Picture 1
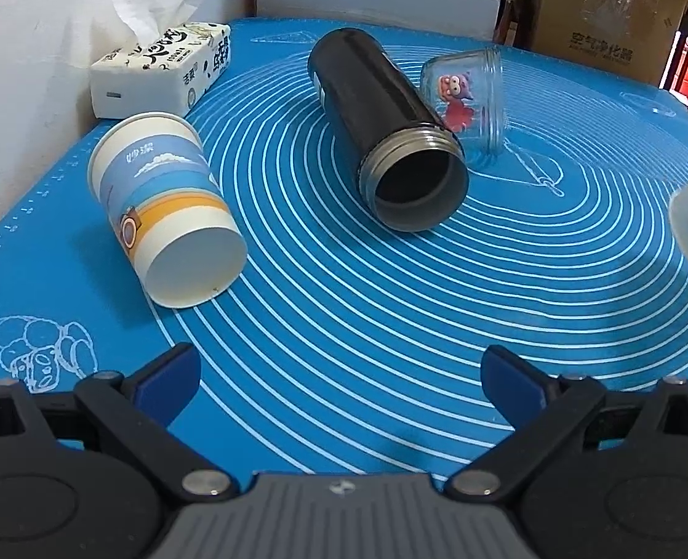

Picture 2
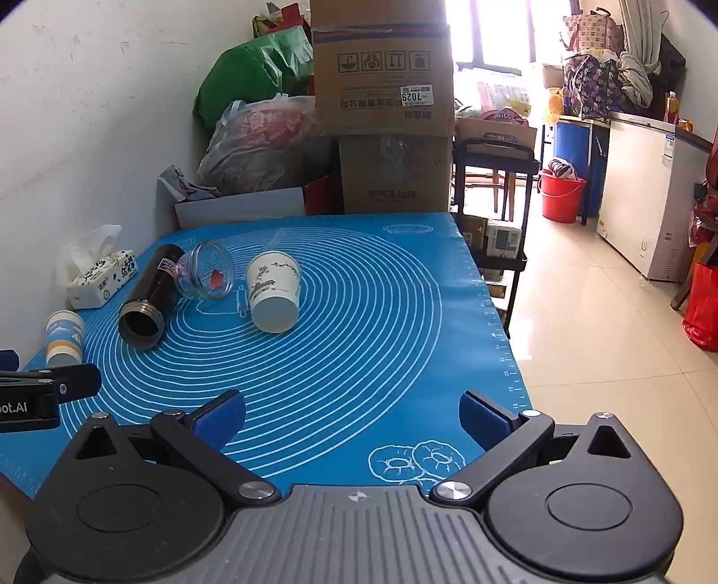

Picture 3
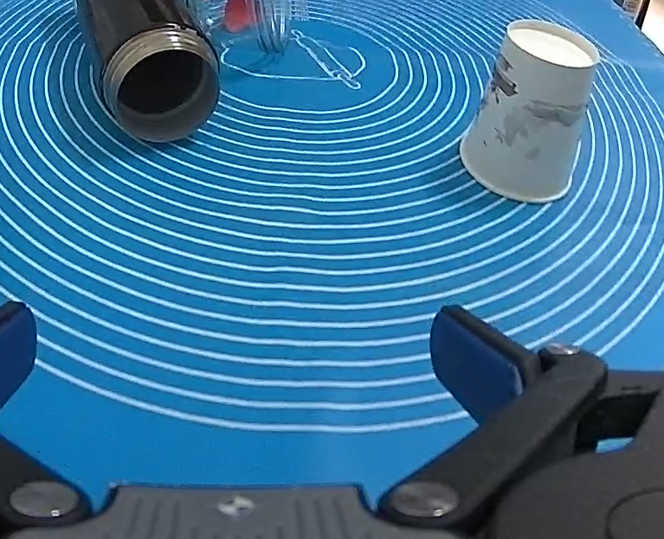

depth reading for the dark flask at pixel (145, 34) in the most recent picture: 11.5 in
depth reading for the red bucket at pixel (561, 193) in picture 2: 69.6 in
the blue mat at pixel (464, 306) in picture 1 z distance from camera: 8.9 in
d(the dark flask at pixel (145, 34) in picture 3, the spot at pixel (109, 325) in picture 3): 5.8 in
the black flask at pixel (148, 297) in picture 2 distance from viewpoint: 13.4 in
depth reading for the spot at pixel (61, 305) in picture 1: 8.2 in
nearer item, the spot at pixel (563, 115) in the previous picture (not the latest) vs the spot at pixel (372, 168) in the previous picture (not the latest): the spot at pixel (372, 168) in the previous picture (not the latest)
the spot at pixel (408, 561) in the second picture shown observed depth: 1.6 in
